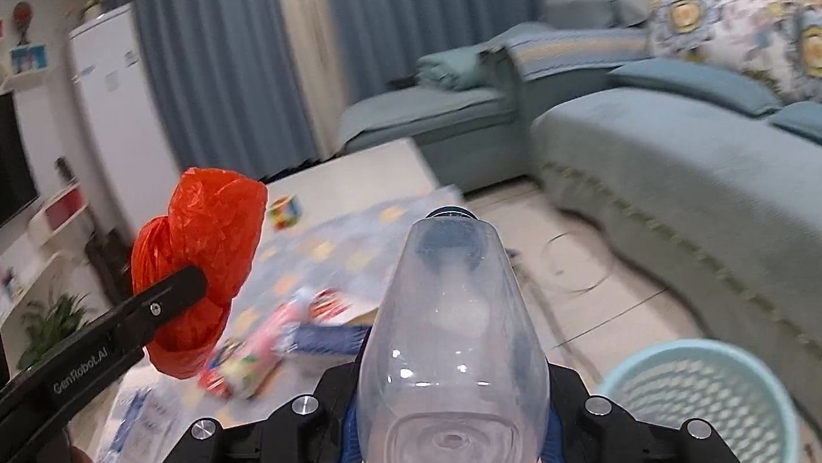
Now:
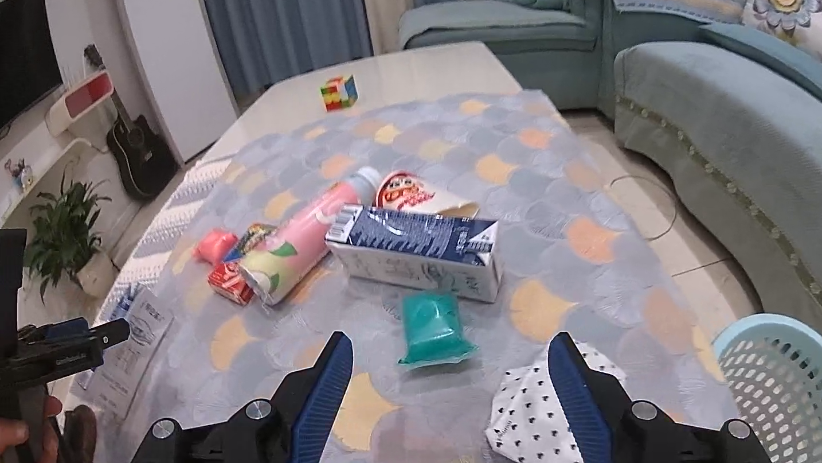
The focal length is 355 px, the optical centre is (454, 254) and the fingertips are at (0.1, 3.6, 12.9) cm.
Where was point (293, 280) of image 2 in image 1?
[259, 379]
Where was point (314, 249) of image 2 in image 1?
[270, 356]
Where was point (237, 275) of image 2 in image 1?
[219, 379]
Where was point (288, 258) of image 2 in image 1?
[254, 363]
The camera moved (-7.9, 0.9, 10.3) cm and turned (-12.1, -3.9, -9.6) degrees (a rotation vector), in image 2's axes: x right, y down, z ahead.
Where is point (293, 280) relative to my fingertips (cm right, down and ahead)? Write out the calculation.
In image 1: (259, 379)
Lens distortion: too large to triangulate
Depth by eye ≈ 28.3 cm
Right of the camera ≈ -13.8 cm
Down from the camera ≈ 2.3 cm
Offset = (right, down, depth) − fingertips = (-13.8, 2.3, 28.3) − (0.1, 3.6, 12.9) = (-13.9, -1.3, 15.4) cm
Would the fingertips close on that exact spot? no
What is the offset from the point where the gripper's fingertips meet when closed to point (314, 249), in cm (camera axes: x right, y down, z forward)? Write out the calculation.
In image 1: (270, 356)
Lens distortion: too large to triangulate
Depth by eye ≈ 29.6 cm
Right of the camera ≈ -12.3 cm
Down from the camera ≈ -0.4 cm
Offset = (right, down, depth) − fingertips = (-12.3, -0.4, 29.6) − (0.1, 3.6, 12.9) = (-12.4, -4.0, 16.7) cm
Would the fingertips close on that exact spot? no
